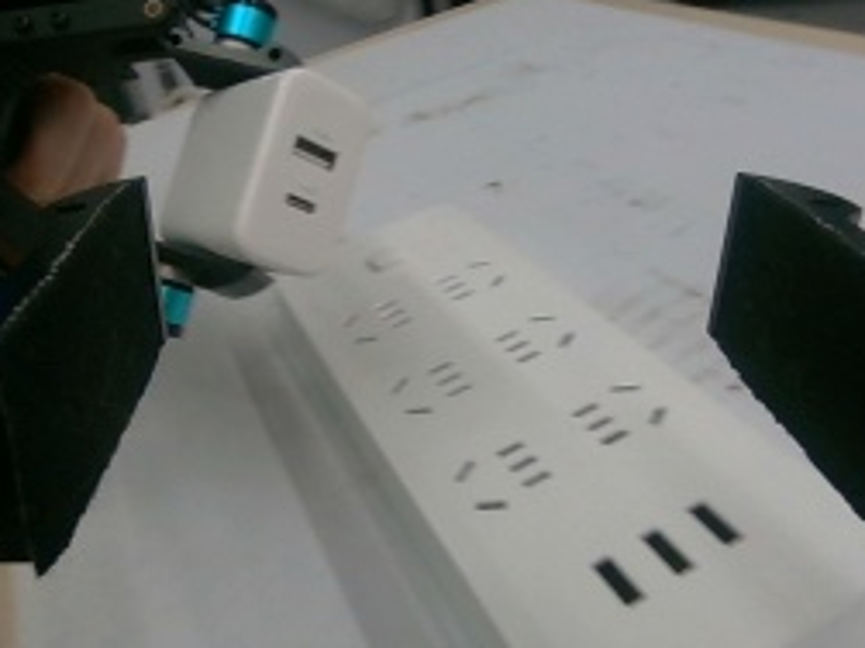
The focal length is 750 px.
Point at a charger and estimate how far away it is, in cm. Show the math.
Pixel: (267, 174)
Opposite edges: (240, 259), (300, 68)
Apparent size = √((300 − 240)² + (259 − 68)²) = 200 px
Physical size ≈ 4.6 cm
Distance = focal length × physical size / apparent size = 750 × 4.6 / 200 = 17.2 cm
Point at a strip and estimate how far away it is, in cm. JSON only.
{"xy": [511, 446], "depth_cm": 20.6}
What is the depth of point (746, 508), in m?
0.17
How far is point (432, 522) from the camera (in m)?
0.19
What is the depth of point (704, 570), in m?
0.16
